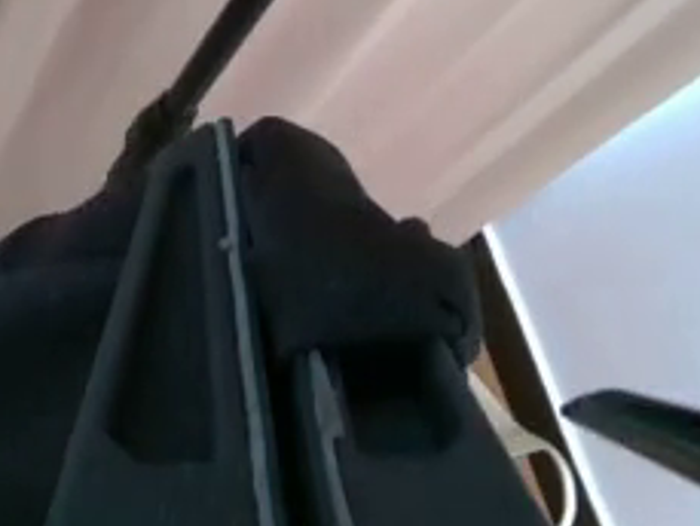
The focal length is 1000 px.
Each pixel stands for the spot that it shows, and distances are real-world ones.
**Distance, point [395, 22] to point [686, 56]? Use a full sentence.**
As the crow flies, point [395, 22] to point [686, 56] is 53cm.

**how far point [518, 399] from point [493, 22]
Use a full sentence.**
Between point [518, 399] and point [493, 22], the distance is 80cm.

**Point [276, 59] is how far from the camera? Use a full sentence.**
The camera depth at point [276, 59] is 108cm.

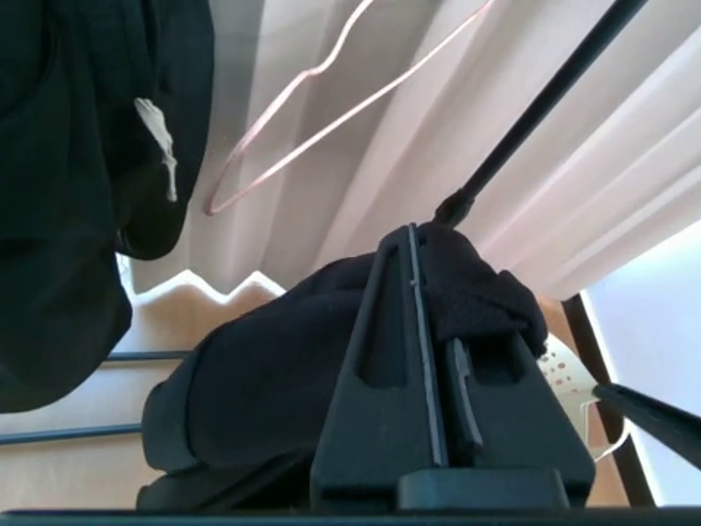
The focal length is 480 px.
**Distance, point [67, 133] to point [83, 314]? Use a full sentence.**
As the crow flies, point [67, 133] to point [83, 314] is 21cm.

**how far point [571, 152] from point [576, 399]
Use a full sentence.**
Between point [571, 152] and point [576, 399], the distance is 65cm.

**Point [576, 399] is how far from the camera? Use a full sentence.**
The camera depth at point [576, 399] is 117cm.

